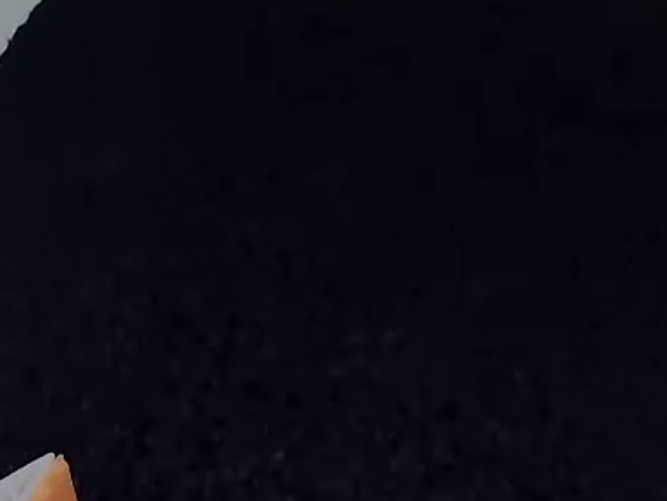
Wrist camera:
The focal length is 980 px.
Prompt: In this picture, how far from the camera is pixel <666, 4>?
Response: 38.5 centimetres

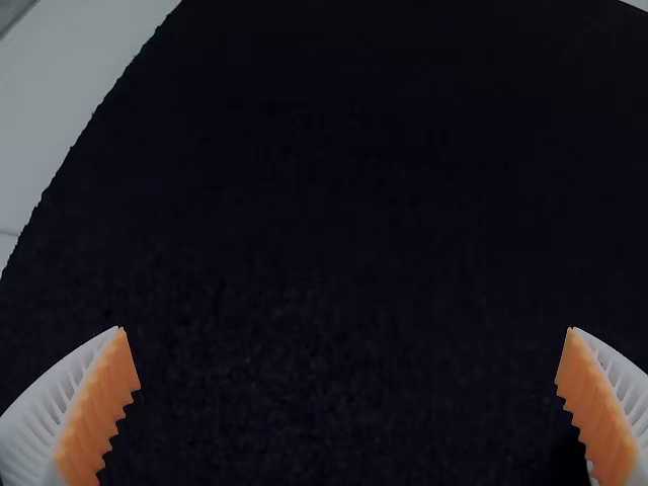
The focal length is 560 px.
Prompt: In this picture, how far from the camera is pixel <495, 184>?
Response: 34.0 centimetres

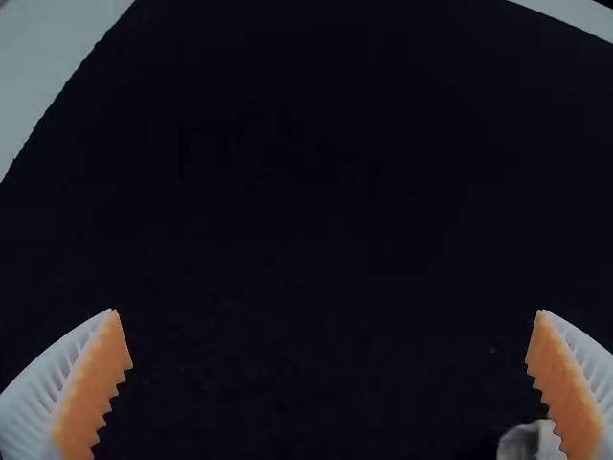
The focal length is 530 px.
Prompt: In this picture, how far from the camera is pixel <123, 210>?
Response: 29.3 centimetres

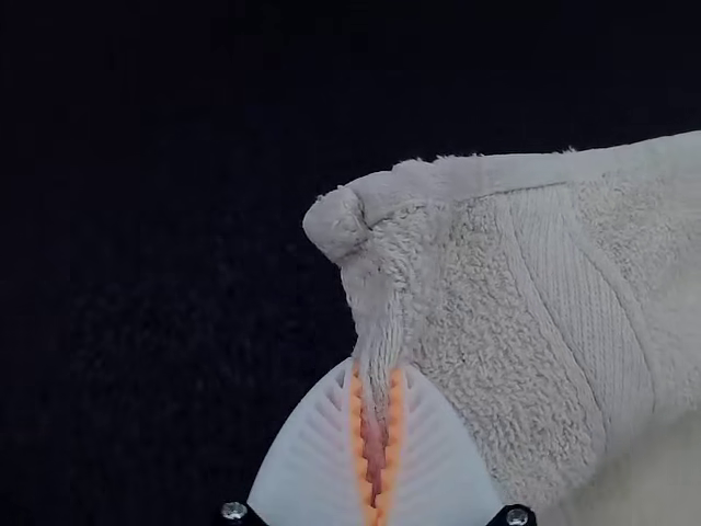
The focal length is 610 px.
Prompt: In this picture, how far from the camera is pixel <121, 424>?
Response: 18.8 centimetres

